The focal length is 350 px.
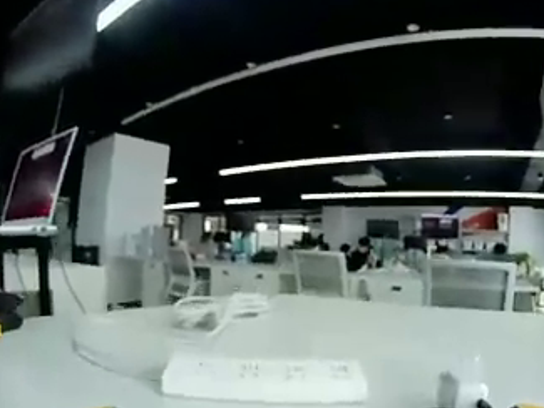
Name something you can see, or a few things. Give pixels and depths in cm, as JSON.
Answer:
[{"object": "power strip", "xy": [265, 378], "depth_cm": 31.2}, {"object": "white charger", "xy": [459, 392], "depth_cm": 24.0}]

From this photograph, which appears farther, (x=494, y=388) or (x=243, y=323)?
(x=243, y=323)

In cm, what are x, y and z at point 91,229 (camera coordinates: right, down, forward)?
(-254.2, 27.2, 452.1)

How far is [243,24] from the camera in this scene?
2.690 meters

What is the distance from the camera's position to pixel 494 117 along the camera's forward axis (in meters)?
3.400

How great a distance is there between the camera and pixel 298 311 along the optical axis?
86.0cm

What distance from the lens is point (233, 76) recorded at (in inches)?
134.02

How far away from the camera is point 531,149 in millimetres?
3831

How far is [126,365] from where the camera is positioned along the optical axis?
0.385 m

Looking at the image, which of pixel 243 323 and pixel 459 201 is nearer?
pixel 243 323

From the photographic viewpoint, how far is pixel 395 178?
198.61 inches

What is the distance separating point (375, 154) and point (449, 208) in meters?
1.391

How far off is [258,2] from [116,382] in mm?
2716

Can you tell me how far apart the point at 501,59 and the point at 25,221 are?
3.322m

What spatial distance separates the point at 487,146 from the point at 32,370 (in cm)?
503.6

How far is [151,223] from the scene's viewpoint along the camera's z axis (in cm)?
474.0

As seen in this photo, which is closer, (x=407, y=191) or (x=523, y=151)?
(x=523, y=151)

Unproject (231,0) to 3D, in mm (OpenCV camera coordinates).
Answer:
(-350, -1579, 2411)
